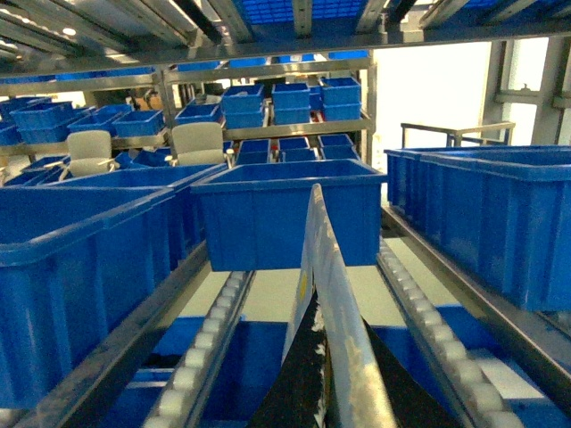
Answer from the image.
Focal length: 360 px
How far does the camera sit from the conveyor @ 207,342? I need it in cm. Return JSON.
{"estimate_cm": 45.3}
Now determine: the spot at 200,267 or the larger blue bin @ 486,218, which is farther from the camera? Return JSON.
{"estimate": "spot at 200,267"}
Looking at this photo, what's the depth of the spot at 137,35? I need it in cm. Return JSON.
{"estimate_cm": 88.0}
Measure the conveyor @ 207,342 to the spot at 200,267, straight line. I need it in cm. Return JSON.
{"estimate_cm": 25.0}
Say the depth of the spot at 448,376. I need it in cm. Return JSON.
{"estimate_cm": 37.4}
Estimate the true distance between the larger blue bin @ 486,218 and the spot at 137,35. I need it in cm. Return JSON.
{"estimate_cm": 88.8}
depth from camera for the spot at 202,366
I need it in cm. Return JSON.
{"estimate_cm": 41.6}
